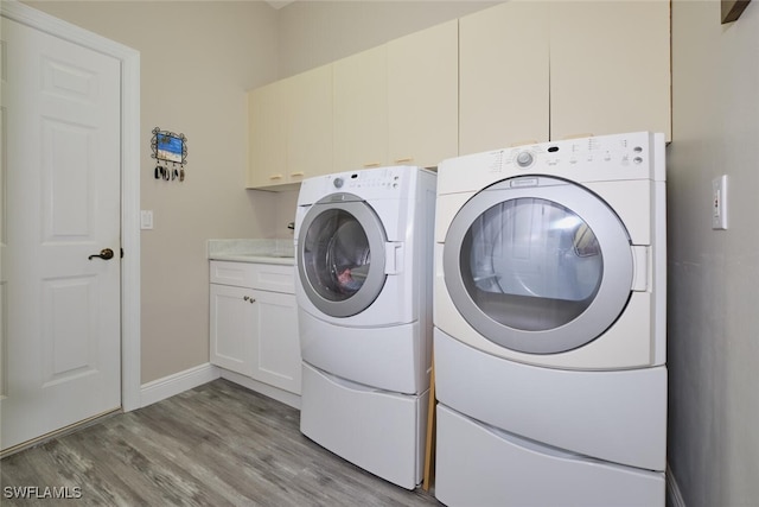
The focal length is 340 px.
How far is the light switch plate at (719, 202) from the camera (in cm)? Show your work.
Edge pixels: (719, 175), (719, 230)
True size ≈ 13.3 cm
Size in the image = 230 - 175 = 55 px
Distance from the camera = focal length × true size / size in the image = 340 × 13.3 / 55 = 82.2 cm
